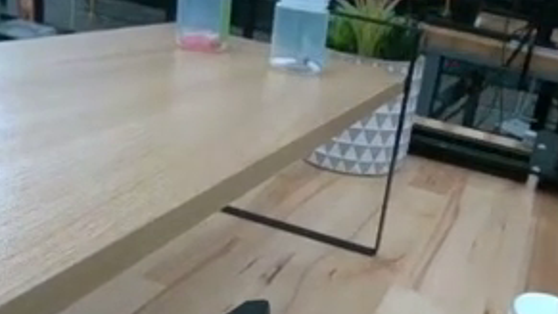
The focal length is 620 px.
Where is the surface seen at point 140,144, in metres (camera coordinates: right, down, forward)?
(-0.052, -0.004, 0.248)

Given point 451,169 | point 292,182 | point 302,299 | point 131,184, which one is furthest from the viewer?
point 451,169

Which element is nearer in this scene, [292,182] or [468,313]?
[468,313]

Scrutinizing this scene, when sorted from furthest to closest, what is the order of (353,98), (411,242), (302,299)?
(411,242) > (302,299) > (353,98)

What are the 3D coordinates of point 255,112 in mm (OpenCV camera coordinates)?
(-10, -21, 309)

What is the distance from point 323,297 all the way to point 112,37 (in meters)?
0.223

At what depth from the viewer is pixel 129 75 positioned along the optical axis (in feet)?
1.130

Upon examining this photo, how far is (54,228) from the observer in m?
0.177

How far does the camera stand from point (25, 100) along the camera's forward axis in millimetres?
282

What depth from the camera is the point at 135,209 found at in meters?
0.193

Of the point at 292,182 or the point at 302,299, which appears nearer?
the point at 302,299

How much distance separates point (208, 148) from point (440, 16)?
6.727 ft

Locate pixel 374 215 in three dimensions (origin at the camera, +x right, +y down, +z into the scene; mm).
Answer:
(90, 55, 573)

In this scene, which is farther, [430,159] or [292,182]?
[430,159]

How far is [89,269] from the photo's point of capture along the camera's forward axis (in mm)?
165

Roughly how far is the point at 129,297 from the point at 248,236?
123 mm

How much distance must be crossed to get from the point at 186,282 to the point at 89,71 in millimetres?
162

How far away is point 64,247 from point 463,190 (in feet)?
1.837

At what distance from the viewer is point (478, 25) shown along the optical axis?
82.46 inches

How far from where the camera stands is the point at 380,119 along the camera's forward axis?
2.140ft

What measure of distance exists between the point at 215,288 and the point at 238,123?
0.175 m

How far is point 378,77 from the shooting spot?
1.398ft

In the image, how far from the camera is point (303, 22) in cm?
40.0
